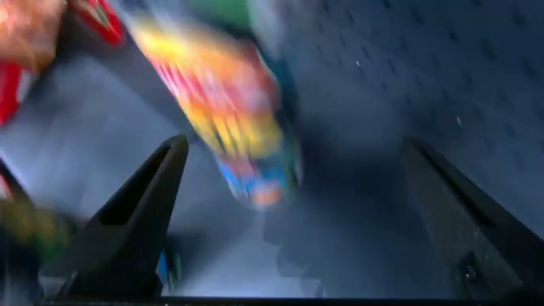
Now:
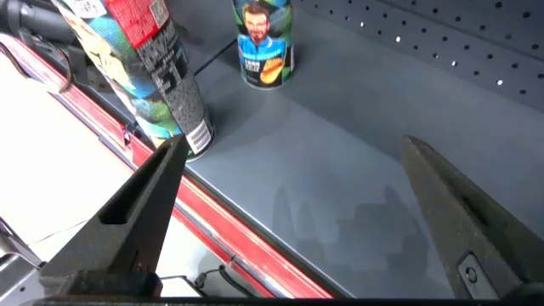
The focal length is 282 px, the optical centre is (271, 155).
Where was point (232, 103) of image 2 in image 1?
[210, 225]
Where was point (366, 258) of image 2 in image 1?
out of view
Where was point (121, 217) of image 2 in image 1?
on the gripper
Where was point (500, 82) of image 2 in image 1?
out of view
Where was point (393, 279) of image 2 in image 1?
out of view
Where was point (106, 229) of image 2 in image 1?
on the gripper
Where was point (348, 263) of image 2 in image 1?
out of view
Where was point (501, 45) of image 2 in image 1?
out of view
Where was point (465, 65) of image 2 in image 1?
out of view
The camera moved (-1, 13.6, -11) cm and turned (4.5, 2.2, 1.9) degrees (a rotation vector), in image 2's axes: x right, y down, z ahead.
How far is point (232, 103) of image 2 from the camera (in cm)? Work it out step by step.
Match in image 1: (210, 225)
Lens distortion: small
With the camera's turn undone = (210, 225) rotated by (-4.5, -2.2, -1.9) degrees = (200, 252)
Parallax in y = 252 - 103 = 149 px
Pixels from centre = 252 - 155 = 97 px
Depth = (focal length · move down - pixels from centre · move ahead) / parallax = (282 · 13.6 - 97 · (-11)) / 149 = (3835.2 - (-1067)) / 149 = 4902.2 / 149 = 32.9 cm
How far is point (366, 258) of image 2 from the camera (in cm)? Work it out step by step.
Match in image 1: out of view, so can't triangulate
Depth by eye ≈ 23.9 cm
